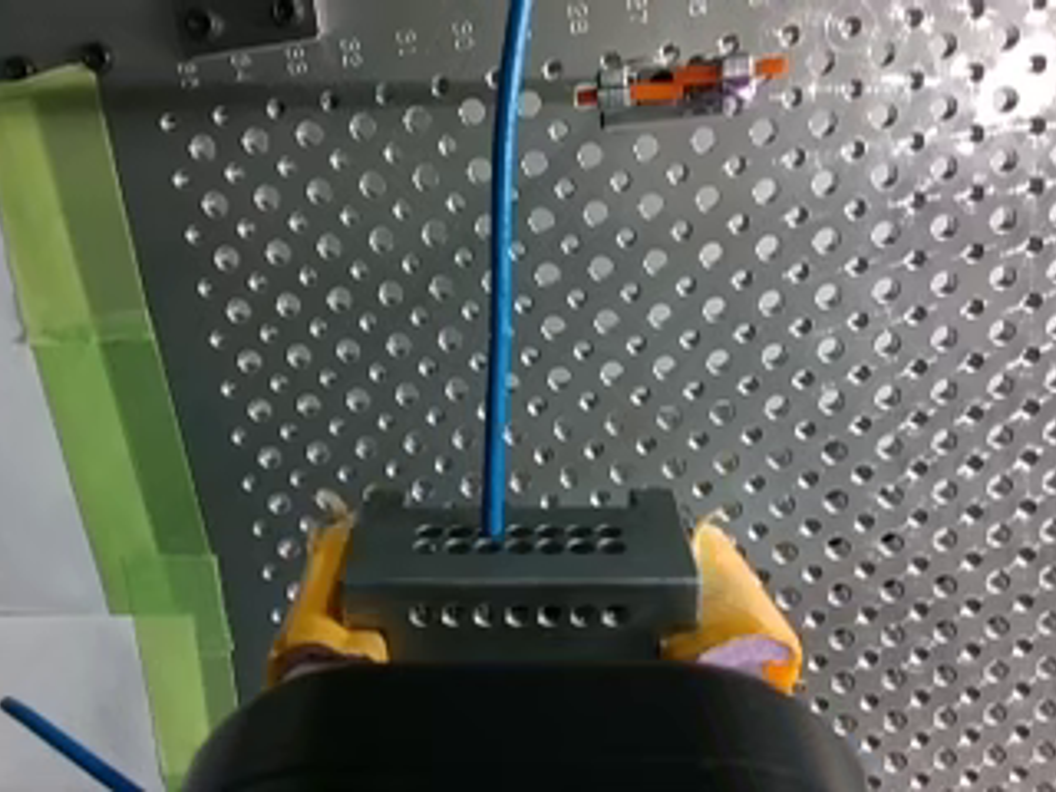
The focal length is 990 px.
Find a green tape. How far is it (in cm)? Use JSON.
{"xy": [37, 117], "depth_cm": 36.6}
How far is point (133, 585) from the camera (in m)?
0.423
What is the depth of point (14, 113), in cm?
36.6
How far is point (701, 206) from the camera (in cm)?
35.8
